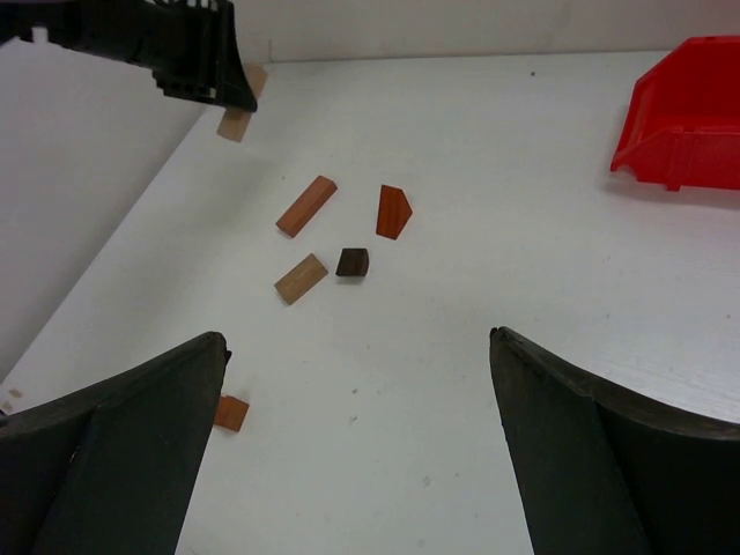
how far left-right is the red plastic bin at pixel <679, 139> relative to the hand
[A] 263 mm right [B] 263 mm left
[A]
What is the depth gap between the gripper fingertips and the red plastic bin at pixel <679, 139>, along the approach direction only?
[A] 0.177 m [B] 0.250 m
[B]
